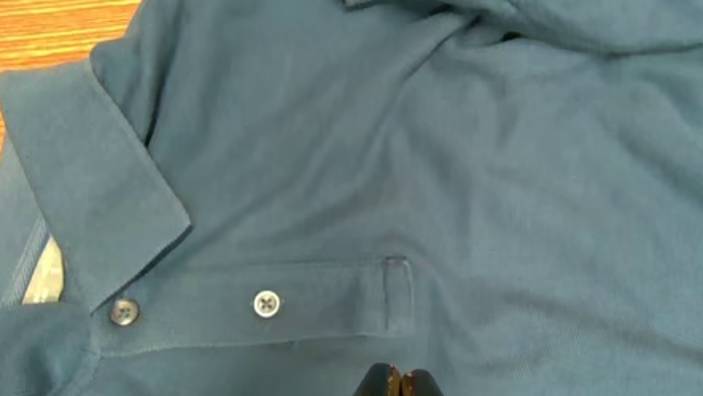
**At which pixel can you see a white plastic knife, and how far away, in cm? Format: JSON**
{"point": null, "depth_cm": null}

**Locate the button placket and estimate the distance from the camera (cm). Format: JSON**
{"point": [260, 302], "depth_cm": 24.3}

